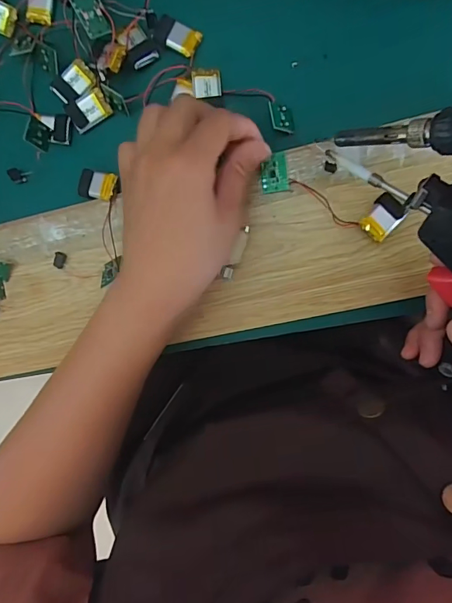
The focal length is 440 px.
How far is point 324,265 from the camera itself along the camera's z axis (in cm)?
31.3

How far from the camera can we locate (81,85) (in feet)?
1.080

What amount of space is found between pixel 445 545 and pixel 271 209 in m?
0.223

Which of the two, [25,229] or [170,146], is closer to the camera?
[170,146]

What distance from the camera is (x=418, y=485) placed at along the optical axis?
23.9 cm

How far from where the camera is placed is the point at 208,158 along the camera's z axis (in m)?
0.251

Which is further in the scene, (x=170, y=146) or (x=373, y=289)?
(x=373, y=289)

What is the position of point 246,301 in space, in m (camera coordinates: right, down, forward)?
(0.015, 0.000, 0.321)

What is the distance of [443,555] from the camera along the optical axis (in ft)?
0.698

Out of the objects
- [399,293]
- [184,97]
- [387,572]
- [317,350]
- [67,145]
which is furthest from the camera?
[317,350]

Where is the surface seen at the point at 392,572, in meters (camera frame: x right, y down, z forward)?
(0.083, 0.134, 0.217)

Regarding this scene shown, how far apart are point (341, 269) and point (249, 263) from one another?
66 mm

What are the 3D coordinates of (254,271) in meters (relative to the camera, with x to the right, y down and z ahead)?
(0.021, -0.021, 0.319)

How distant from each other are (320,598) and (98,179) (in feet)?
0.984

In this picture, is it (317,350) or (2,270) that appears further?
(317,350)

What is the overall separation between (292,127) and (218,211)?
10.1 centimetres

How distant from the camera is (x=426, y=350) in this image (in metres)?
0.280

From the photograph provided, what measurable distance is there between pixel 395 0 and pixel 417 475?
0.995ft

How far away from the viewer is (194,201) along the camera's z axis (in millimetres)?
251

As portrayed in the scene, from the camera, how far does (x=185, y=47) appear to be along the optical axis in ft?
1.028

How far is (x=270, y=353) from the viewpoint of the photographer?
1.462ft

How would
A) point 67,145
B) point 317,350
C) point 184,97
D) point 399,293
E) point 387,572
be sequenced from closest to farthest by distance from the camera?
point 387,572
point 184,97
point 399,293
point 67,145
point 317,350

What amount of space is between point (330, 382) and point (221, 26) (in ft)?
0.880
